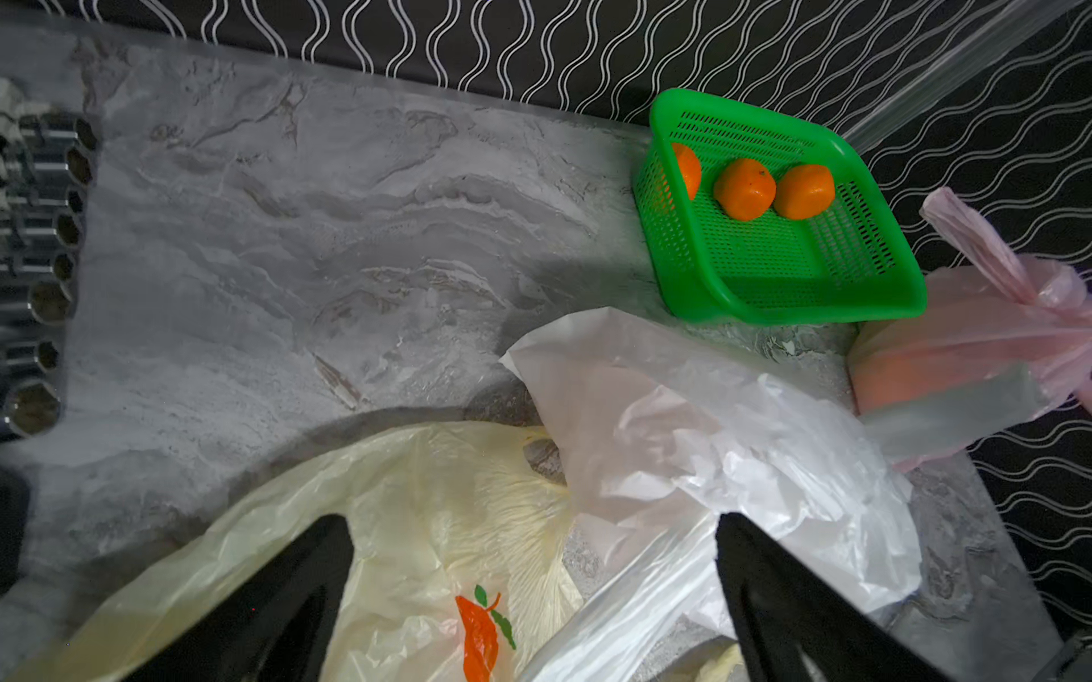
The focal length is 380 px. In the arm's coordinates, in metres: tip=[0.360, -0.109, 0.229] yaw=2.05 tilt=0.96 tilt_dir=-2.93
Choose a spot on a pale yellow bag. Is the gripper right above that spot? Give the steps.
Pale yellow bag: pixel (413, 531)
Spot straight below the gripper: (437, 524)
Offset right in the image ≈ -0.015 m
Offset up in the image ≈ -0.003 m
Image right, in the arm's axes = (cos(yaw), sin(yaw)) = (cos(2.05), sin(2.05)) = (-0.461, 0.887)
Image up, in the arm's axes = (-sin(yaw), cos(yaw)) = (-0.887, -0.461)
Move = offset right × image right + offset up × image up = -0.015 × (-0.461, 0.887) + (-0.003) × (-0.887, -0.461) = (0.010, -0.012) m
Target = tip + move = (0.360, -0.109) + (0.010, -0.012) = (0.370, -0.121) m
Distance to move = √(0.010² + (-0.012)²) = 0.016 m
Lined up (within 0.02 m)? 0.016 < 0.02, so yes
